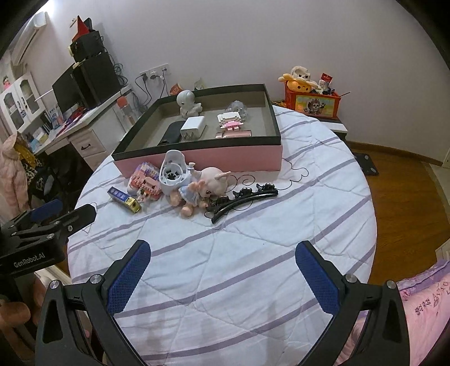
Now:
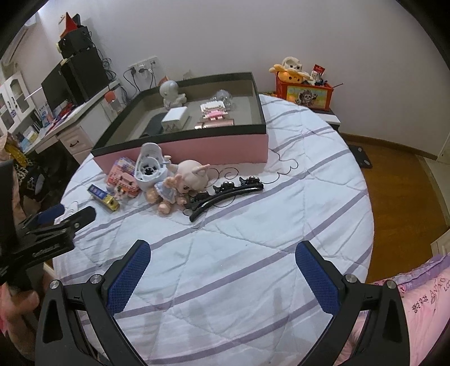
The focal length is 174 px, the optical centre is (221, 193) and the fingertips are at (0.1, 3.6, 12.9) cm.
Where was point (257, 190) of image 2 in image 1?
[272, 196]
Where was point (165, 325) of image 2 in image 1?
[187, 319]
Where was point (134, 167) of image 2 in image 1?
[158, 172]
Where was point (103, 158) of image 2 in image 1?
[123, 163]
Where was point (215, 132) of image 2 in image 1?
[234, 142]
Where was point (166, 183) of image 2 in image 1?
[190, 188]
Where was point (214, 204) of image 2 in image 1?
[233, 208]
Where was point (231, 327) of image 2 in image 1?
[249, 318]
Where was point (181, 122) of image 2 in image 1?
[199, 130]
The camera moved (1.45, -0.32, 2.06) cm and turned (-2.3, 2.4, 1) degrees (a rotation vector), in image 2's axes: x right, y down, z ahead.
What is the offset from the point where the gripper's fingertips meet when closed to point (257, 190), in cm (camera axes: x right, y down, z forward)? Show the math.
Match in image 1: (272, 196)
Lens distortion: small
Corrected for the turn = (272, 196) rotated by (2.3, -2.4, -1) degrees = (264, 188)
Parallax in x = 264 - 257 = 7 px, too small to triangulate
Depth by eye ~ 20.0 cm
Right of the camera = (x - centre x) * depth / focal length = (257 - 221) * 20.0 / 174 = 4.1 cm
Down from the camera = (y - centre y) * depth / focal length = (190 - 193) * 20.0 / 174 = -0.3 cm
Offset = (right, down, depth) - fingertips = (4.1, -0.3, 20.0) - (0.1, 3.6, 12.9) = (4.0, -3.9, 7.1) cm
Is that point where the fingertips would close? no
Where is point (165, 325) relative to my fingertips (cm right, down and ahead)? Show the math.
Match in image 1: (187, 319)
Lens distortion: too large to triangulate
Depth by eye ~ 12.4 cm
Right of the camera ~ -5.4 cm
Down from the camera ~ 12.7 cm
Offset = (right, down, depth) - fingertips = (-5.4, 12.7, 12.4) - (0.1, 3.6, 12.9) = (-5.5, 9.1, -0.5) cm
Is that point where the fingertips would close? no
